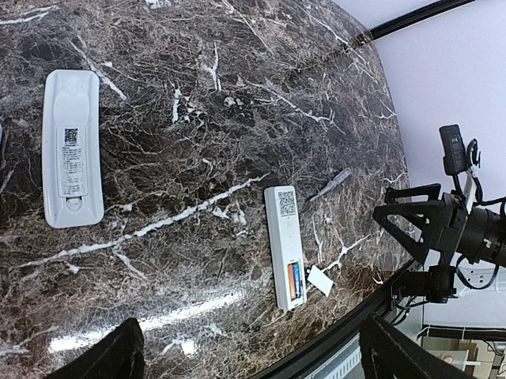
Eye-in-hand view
The axial distance from the jaws to the QR-code label at column 287, row 197 is 9 in.
From the hand's current position, the QR-code label at column 287, row 197 is to the right.
